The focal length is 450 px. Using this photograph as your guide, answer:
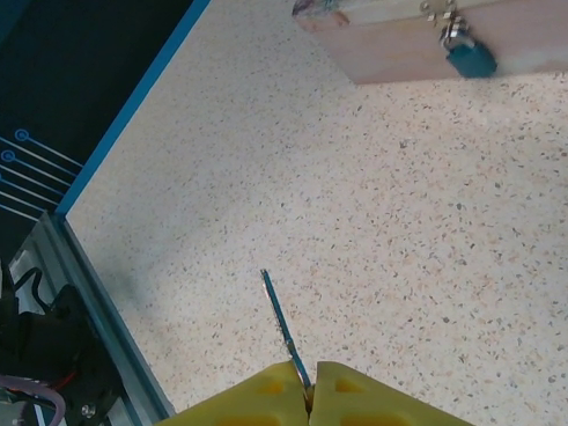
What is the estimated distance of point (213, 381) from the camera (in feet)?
1.19

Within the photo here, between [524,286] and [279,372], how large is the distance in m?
0.21

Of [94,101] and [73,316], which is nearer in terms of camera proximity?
[73,316]

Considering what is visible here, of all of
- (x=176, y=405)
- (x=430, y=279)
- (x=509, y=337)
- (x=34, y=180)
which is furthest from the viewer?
(x=34, y=180)

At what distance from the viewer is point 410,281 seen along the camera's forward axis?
290 millimetres

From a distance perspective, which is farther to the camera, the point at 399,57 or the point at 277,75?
the point at 277,75

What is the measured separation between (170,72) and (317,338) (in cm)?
48.4

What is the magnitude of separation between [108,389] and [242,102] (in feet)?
1.05

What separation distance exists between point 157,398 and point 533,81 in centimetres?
38.5

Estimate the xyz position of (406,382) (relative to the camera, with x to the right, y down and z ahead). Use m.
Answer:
(0.073, 0.101, 0.265)

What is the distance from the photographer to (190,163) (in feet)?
1.70

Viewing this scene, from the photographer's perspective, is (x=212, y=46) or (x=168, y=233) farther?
(x=212, y=46)

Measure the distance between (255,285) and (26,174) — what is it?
1.657 ft

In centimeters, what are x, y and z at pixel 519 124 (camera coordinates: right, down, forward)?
(15.3, -5.7, 28.7)

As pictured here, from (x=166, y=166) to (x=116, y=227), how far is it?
0.10 m

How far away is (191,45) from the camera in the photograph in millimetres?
649

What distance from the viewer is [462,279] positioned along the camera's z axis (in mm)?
269

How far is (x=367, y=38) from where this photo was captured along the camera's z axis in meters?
0.33

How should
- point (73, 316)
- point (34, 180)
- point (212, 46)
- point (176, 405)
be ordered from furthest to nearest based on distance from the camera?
point (34, 180) > point (212, 46) > point (73, 316) > point (176, 405)

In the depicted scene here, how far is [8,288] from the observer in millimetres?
415

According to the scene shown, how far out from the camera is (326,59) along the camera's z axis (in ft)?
1.45

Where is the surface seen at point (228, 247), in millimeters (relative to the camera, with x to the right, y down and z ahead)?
(-50, 31, 417)

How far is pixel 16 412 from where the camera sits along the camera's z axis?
0.53 metres
